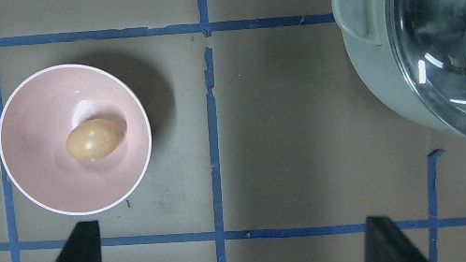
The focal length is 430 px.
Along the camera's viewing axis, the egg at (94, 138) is 45 cm out.
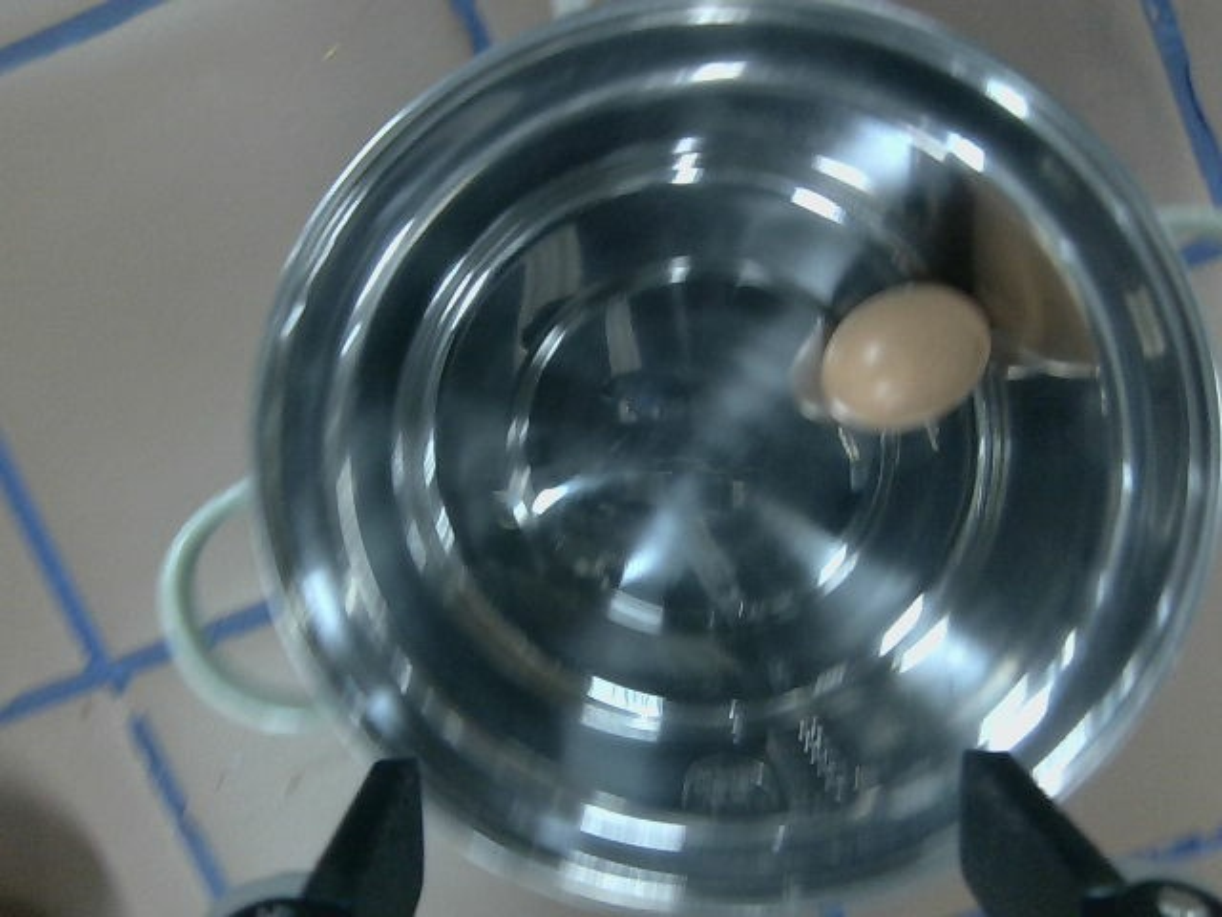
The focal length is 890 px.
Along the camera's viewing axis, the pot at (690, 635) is 31 cm out.
